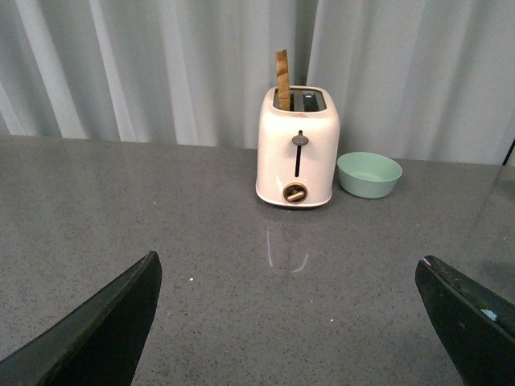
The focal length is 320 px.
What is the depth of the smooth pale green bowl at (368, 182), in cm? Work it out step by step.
Actual size ≈ 11.4 cm
Edge pixels: (339, 175), (400, 175)
Size in pixels = 400 − 339 = 61 px
Depth = focal length × actual size ÷ size in pixels = 320 × 11.4 ÷ 61 = 59.8 cm
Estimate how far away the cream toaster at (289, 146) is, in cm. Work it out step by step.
Actual size ≈ 12.3 cm
Edge pixels: (258, 144), (336, 149)
Size in pixels = √((336 − 258)² + (149 − 144)²) = 78 px
Depth = focal length × actual size ÷ size in pixels = 320 × 12.3 ÷ 78 = 50.5 cm
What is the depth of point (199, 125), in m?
0.757
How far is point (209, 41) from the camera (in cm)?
66.2
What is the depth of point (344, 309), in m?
0.385
